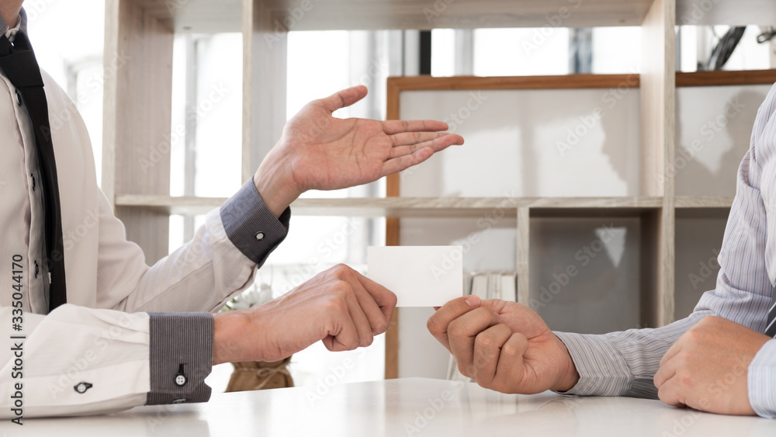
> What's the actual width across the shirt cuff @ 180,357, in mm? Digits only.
63
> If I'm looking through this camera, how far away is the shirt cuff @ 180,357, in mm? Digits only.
1053
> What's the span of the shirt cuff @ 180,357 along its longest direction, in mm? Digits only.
90
